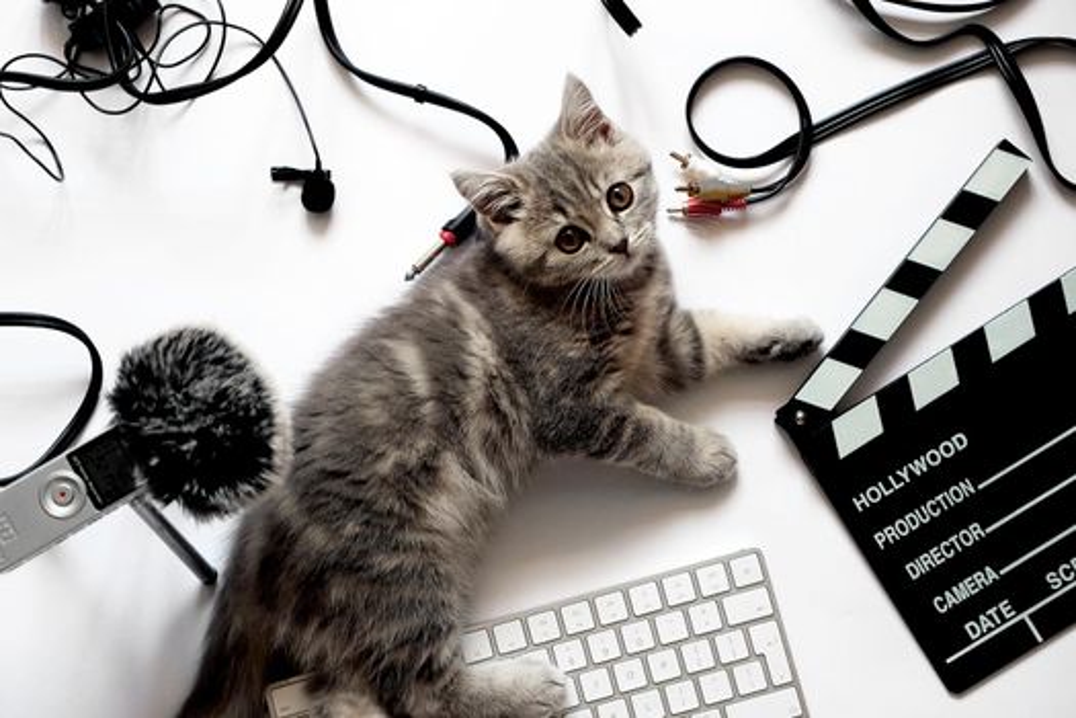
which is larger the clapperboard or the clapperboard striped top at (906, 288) The clapperboard
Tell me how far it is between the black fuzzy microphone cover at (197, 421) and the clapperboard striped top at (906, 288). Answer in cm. 39.3 cm
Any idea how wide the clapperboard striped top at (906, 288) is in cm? 2.1 cm
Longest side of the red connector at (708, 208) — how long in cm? 4.3 cm
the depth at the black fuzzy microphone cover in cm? 76.1 cm
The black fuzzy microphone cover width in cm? 8.5 cm
